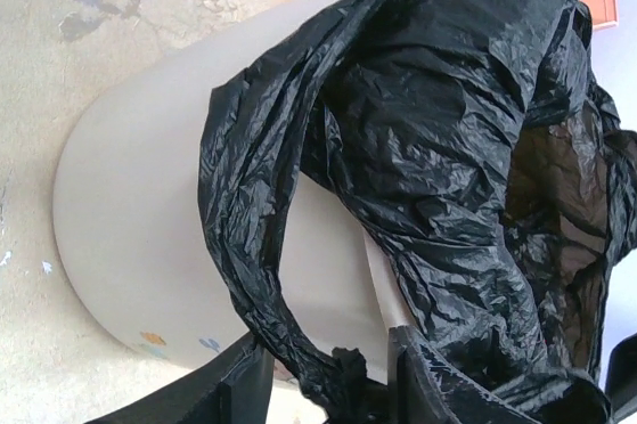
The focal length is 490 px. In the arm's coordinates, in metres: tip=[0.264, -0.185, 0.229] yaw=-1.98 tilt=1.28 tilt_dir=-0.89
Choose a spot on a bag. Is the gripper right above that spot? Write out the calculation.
Bag: pixel (427, 99)
Spot straight below the gripper: (4, 337)
Gap right in the image ≈ 0.005 m
Gap up in the image ≈ 0.071 m
Image right, in the arm's axes = (cos(yaw), sin(yaw)) = (cos(-1.98), sin(-1.98)) = (-0.398, -0.917)
Image up, in the arm's axes = (-sin(yaw), cos(yaw)) = (0.917, -0.398)
Move = gap right * image right + gap up * image up = 0.005 * (-0.398, -0.917) + 0.071 * (0.917, -0.398) = (0.063, -0.033) m
Goal = tip + move = (0.264, -0.185) + (0.063, -0.033) = (0.327, -0.218) m
Length of the move = sqrt(0.063^2 + (-0.033)^2) = 0.071 m
Lined up (within 0.02 m)? 0.071 >= 0.02, so no
